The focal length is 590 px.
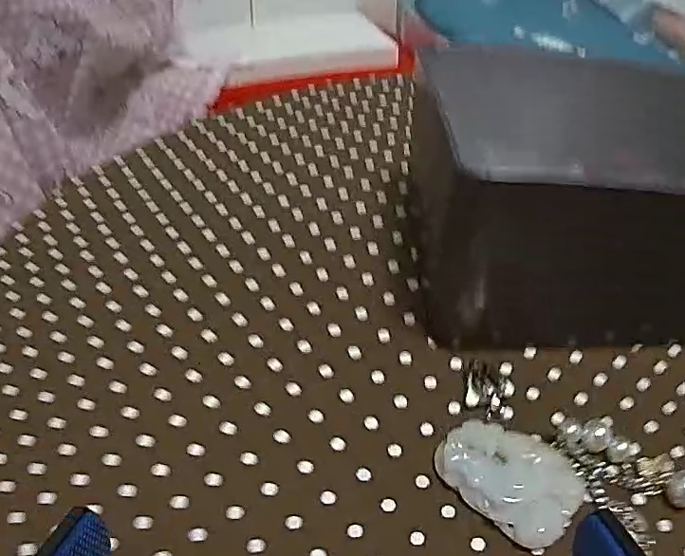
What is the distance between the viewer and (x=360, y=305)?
202 mm

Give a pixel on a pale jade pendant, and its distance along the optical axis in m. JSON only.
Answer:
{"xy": [512, 485], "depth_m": 0.144}

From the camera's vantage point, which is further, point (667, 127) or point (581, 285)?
point (667, 127)

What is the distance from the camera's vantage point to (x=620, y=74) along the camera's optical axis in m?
0.211

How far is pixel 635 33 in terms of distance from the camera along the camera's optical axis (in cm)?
126.7

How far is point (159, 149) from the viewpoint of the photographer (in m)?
0.283

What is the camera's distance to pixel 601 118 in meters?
0.226

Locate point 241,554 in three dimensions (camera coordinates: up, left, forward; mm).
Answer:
(-71, 26, 137)

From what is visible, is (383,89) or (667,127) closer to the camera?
(667,127)

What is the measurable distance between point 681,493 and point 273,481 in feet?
0.391

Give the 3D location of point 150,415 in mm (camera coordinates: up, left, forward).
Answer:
(-41, 59, 168)

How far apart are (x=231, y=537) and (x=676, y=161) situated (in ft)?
0.800

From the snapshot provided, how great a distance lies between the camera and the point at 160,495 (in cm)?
14.9

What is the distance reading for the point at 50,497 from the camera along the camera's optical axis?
5.79 inches

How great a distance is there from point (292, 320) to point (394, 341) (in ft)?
0.116

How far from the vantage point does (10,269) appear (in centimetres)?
22.0

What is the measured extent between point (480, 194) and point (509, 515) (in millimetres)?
84

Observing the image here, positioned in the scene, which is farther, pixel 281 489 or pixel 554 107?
pixel 554 107
